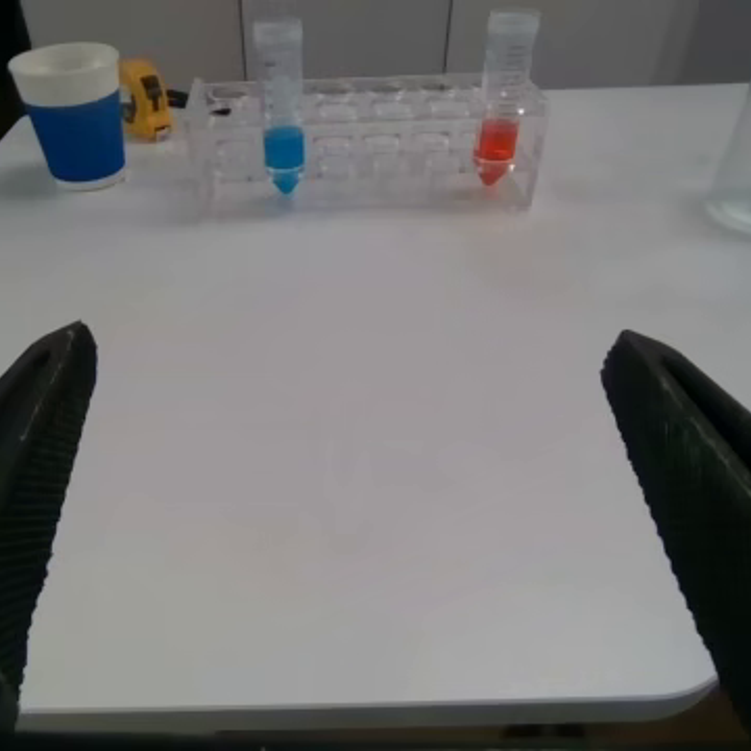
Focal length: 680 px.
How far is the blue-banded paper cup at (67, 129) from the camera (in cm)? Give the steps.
Real span ≈ 10.6 cm
Opposite edges: (62, 45), (71, 189)
Span in pixels = √((71 - 62)² + (189 - 45)²) = 144 px
Distance = focal length × real span / span in pixels = 680 × 10.6 / 144 = 50.1 cm
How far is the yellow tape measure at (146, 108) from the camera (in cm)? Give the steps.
Real span ≈ 6.5 cm
Opposite edges: (143, 60), (148, 139)
Span in pixels = √((148 - 143)² + (139 - 60)²) = 79 px
Distance = focal length × real span / span in pixels = 680 × 6.5 / 79 = 55.9 cm
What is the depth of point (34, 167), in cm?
55.7
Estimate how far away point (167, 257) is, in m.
0.437
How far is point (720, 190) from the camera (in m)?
0.445
